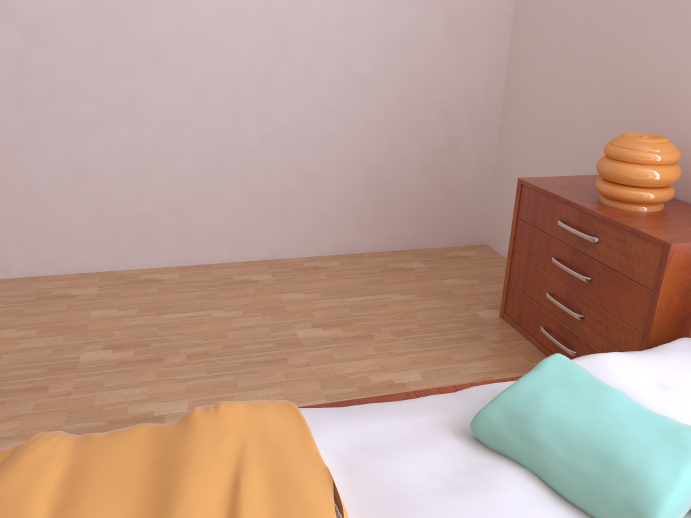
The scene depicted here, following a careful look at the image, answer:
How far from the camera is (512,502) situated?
44.9 inches

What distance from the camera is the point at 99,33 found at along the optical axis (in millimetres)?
2604

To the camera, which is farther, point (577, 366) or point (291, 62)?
point (291, 62)

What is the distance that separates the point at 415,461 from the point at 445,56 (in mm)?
2359

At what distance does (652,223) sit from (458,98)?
154cm

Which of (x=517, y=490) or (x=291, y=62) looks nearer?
(x=517, y=490)

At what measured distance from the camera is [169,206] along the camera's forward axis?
9.68 ft

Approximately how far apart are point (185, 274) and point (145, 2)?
125cm

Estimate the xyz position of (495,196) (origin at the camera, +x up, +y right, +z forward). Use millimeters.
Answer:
(354, 850, 3389)

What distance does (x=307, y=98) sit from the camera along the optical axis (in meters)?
2.95

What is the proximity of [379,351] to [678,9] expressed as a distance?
1.62 m

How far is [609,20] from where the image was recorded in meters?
2.43

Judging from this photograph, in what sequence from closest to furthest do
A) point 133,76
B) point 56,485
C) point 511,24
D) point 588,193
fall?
1. point 56,485
2. point 588,193
3. point 133,76
4. point 511,24

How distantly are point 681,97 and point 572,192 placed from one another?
487 millimetres

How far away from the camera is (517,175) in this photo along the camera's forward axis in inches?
124

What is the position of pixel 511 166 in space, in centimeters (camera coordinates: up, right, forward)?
(49, 89, 321)

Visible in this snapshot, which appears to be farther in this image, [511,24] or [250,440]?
[511,24]

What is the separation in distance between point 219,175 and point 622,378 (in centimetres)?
212

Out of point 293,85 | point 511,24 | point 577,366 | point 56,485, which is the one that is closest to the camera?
point 56,485

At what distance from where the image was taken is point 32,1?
8.19 feet

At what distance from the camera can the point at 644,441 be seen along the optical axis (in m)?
1.16

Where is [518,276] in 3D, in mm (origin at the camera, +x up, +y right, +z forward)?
(-71, 714, 2468)

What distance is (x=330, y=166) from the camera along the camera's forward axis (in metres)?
3.11
